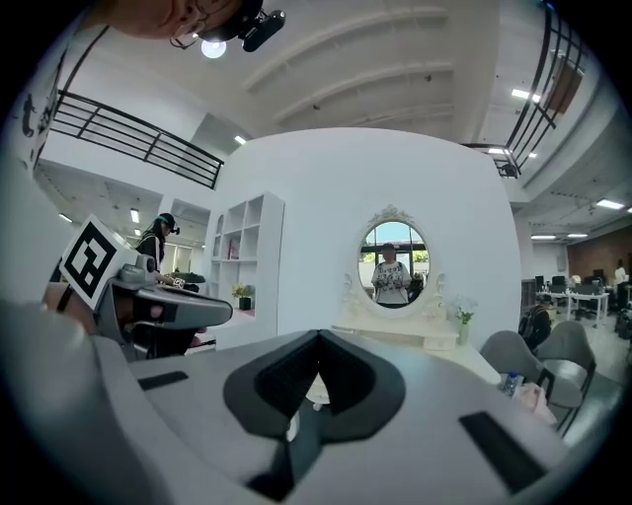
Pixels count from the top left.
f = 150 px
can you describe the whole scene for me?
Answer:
it's a bright indoor space with white walls, a high ceiling and black railings up above. a white vanity with an ornate mirror stands against a curved wall, with shelves to its left and grey chairs to its right. a grey gripper fills the foreground, and there are desks further back on the right.
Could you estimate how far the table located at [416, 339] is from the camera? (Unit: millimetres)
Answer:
674 millimetres
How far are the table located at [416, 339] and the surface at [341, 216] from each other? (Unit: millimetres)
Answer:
971 millimetres
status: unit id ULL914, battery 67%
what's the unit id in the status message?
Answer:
ULL914
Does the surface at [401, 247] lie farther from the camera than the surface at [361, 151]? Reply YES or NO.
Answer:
NO
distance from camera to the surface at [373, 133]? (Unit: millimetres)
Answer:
1088 millimetres
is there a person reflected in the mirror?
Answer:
yes, there is
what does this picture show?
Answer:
a fisheye view over a grey and black gripper, looking toward a white vanity and mirror in a big, open white room.
